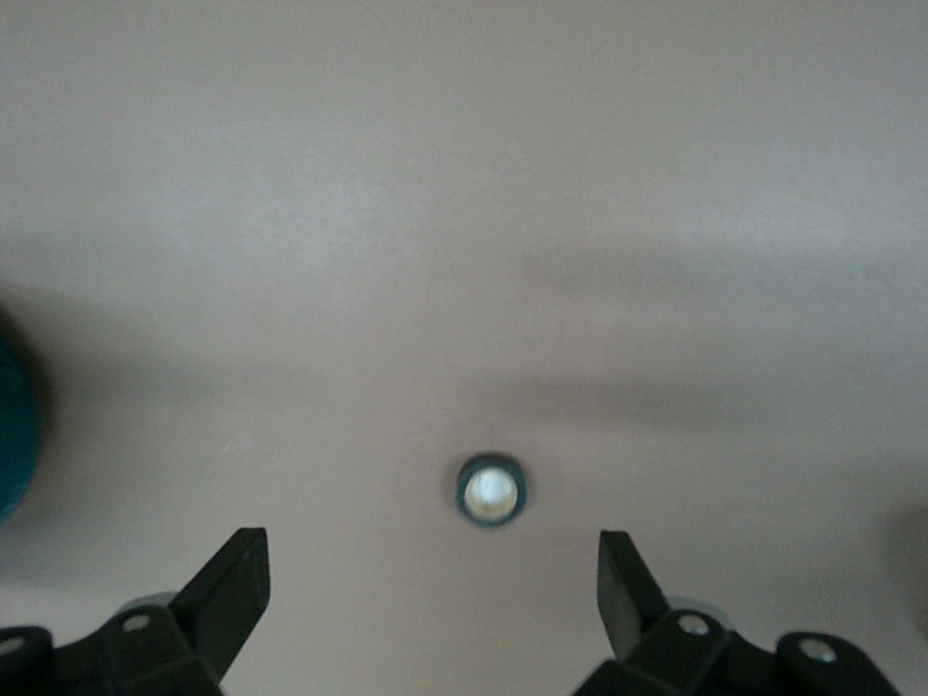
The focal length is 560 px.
How far past the fingertips, in the pointing direction, is the small black tape roll at 490,489? In m, please. Tell me briefly.
The small black tape roll at 490,489: 0.244 metres.

Is the closest approach of the TCP's axis to the small black tape roll at 490,489 within 0.028 metres?
no

